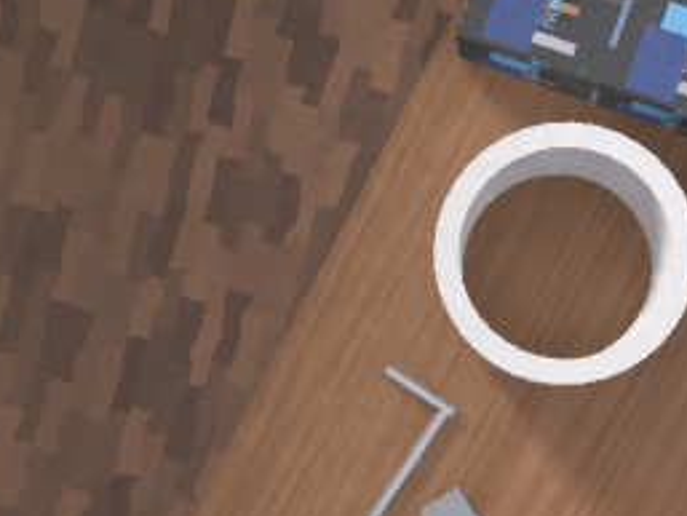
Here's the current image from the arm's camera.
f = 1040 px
Prompt: Let me know the depth of the hex key near column 402, row 471. Answer in cm. Tell me briefly.
Response: The camera is 40.6 centimetres from the hex key near column 402, row 471.

Prompt: What depth would a depth sensor at the camera report for the spot at column 303, row 49 in cm? Tell me briefly.
Response: Around 44.0 centimetres.

Prompt: Could you check if the spot at column 255, row 191 is closer to the camera than 30 centimetres?
Response: no

